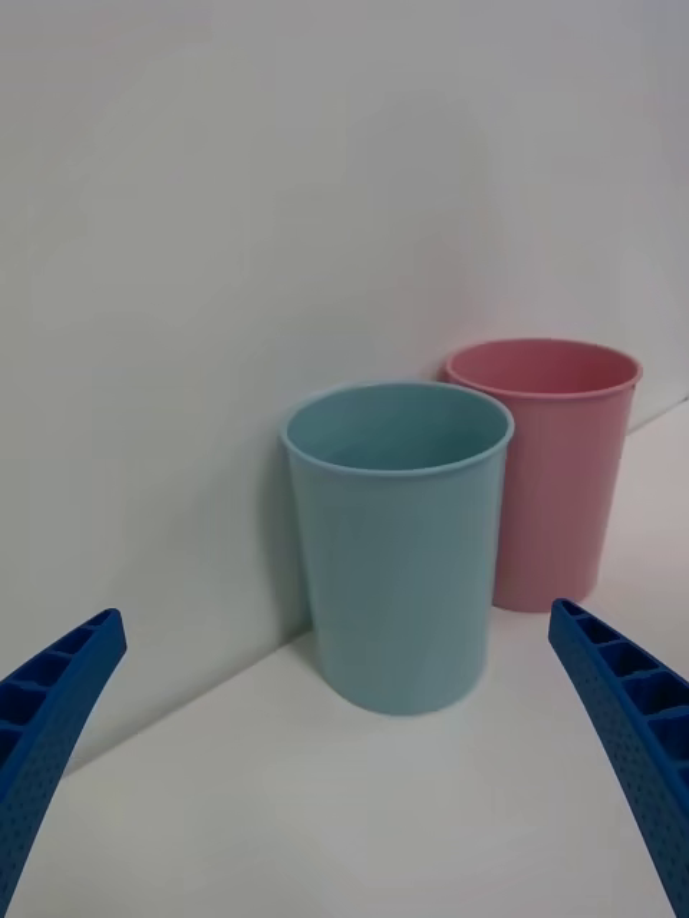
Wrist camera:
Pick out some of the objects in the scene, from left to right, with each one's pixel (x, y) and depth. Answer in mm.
light blue plastic cup: [398, 486], 346 mm
pink plastic cup: [569, 402], 435 mm

